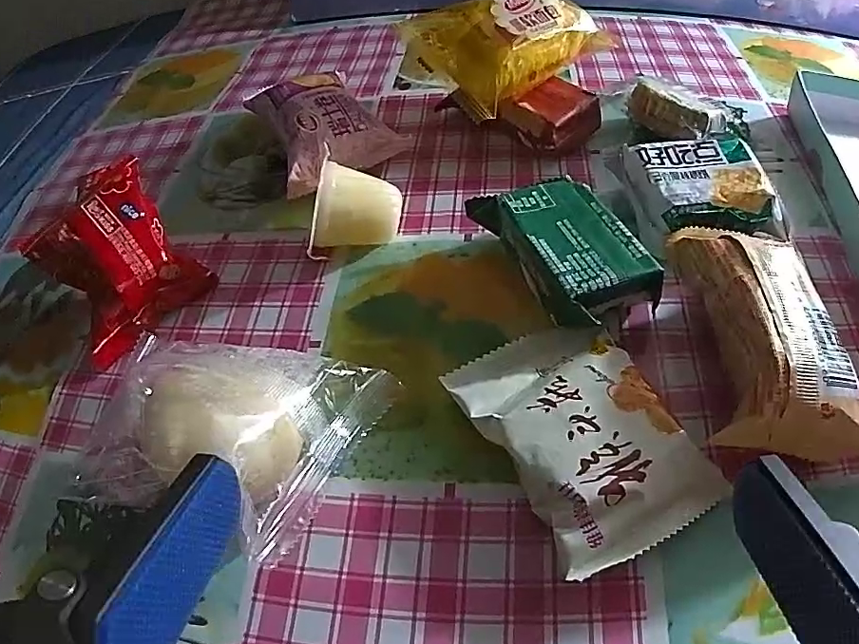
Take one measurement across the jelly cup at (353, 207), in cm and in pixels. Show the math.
Actual span ≈ 3.9 cm
Endpoints: (314, 202), (401, 215)
Apparent span = √((401 - 314)² + (215 - 202)²) = 88 px
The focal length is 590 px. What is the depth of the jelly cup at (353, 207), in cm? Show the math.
Depth = focal length · actual span / apparent span = 590 · 3.9 / 88 = 26.1 cm
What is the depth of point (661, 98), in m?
0.281
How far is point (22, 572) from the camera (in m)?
0.159
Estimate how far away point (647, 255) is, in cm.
21.7
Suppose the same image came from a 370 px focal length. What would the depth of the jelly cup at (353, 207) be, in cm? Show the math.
Depth = focal length · actual span / apparent span = 370 · 3.9 / 88 = 16.4 cm
